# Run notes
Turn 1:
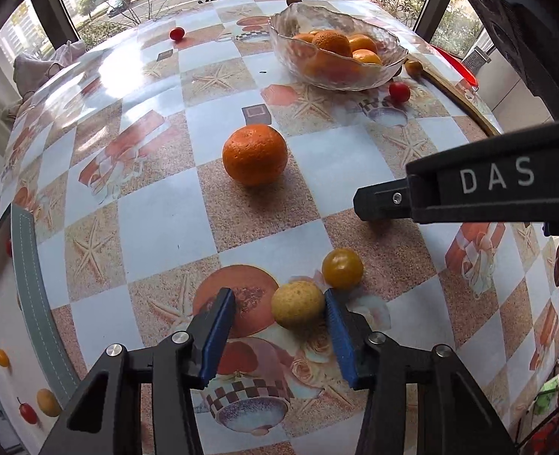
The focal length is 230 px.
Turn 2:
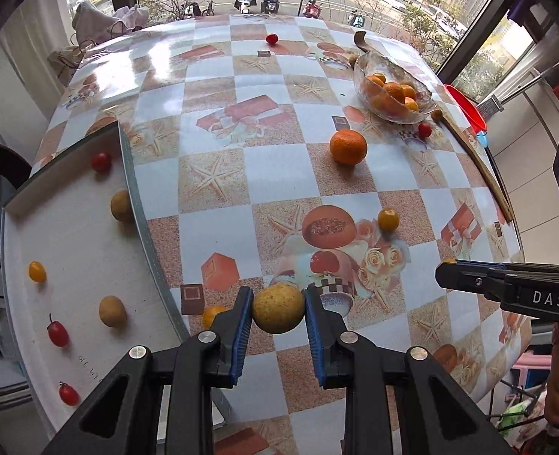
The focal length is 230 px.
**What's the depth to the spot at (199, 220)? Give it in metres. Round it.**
Estimated at 0.19 meters.

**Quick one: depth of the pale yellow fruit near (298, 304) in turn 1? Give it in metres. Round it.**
0.10 meters.

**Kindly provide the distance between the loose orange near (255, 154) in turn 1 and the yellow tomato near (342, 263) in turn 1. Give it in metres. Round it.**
Close to 0.07 meters.

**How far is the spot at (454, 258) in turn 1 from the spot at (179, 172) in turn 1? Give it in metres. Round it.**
About 0.21 meters.

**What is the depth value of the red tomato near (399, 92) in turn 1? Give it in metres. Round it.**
Its depth is about 0.17 meters.

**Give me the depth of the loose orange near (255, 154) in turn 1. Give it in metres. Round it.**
Approximately 0.12 meters.

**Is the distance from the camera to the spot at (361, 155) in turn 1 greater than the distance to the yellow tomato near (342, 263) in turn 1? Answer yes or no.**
yes

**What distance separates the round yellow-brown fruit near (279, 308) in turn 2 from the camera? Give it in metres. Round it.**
Estimated at 0.10 meters.

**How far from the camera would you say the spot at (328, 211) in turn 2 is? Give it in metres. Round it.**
Maybe 0.21 meters.

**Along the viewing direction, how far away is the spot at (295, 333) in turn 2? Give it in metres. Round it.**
Approximately 0.18 meters.

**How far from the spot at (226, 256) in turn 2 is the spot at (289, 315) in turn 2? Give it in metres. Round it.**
roughly 0.10 meters

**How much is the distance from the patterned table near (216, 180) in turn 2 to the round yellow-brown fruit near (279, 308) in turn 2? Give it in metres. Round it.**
0.14 meters or so.

